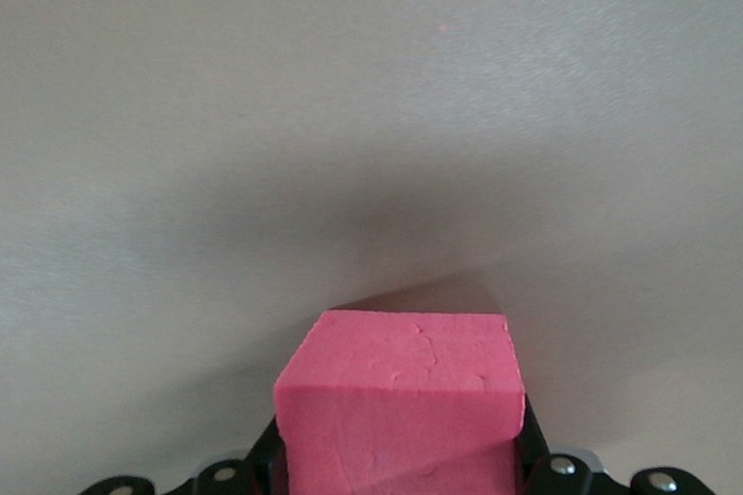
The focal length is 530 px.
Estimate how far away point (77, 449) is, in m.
0.19
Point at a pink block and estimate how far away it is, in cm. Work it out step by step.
Location: (400, 406)
Opposite edges: (280, 430), (520, 430)
Size in the image = 520 − 280 = 240 px
True size ≈ 5.8 cm
Depth = focal length × true size / size in the image = 530 × 5.8 / 240 = 12.8 cm
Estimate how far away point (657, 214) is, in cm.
17.8
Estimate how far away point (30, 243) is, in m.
0.18
